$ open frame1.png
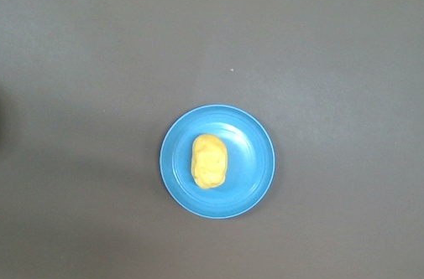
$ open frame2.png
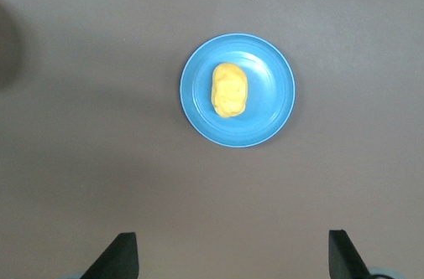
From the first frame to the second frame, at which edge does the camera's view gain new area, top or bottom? Bottom
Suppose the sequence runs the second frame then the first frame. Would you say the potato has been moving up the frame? No
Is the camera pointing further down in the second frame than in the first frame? Yes
